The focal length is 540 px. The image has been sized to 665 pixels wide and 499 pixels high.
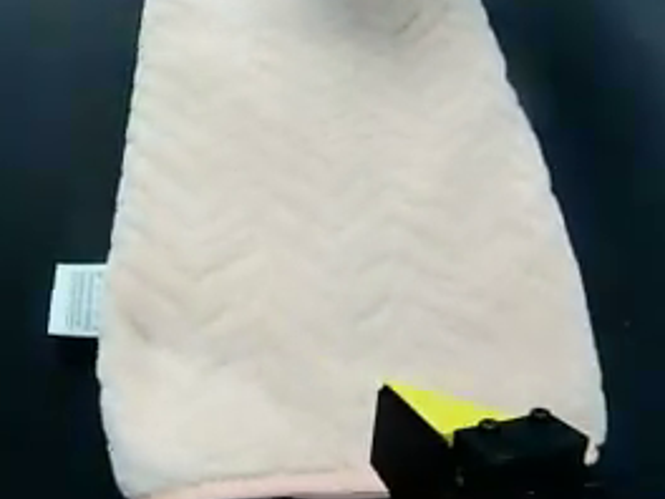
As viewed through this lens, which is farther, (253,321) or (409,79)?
(409,79)

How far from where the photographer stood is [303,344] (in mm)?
173

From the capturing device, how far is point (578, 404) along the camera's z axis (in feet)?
0.561

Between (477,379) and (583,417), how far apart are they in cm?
4.5

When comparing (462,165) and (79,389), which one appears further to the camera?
(462,165)

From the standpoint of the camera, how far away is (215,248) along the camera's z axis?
0.609 feet

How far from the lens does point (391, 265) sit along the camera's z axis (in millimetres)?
191

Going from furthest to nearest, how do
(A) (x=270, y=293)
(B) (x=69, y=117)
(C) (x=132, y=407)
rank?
(B) (x=69, y=117) → (A) (x=270, y=293) → (C) (x=132, y=407)

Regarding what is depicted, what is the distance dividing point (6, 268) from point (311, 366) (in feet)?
0.403

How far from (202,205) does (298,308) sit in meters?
0.053

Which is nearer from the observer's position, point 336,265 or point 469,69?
point 336,265

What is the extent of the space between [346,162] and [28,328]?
137mm

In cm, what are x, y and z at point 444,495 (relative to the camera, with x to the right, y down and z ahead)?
(2.2, 4.2, 8.6)

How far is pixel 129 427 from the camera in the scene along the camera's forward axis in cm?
14.7

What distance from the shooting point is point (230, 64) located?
22.6 cm

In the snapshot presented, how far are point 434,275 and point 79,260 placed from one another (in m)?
0.133

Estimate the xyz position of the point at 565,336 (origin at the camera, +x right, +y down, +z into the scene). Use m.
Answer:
(0.088, 0.033, 0.183)

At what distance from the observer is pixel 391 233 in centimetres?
19.7

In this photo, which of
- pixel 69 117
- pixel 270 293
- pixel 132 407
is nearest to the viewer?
pixel 132 407

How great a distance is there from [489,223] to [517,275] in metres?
0.023

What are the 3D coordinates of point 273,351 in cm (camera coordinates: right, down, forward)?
(-1.8, 3.3, 17.0)

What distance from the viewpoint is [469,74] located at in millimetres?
236

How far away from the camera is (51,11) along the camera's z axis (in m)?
0.245
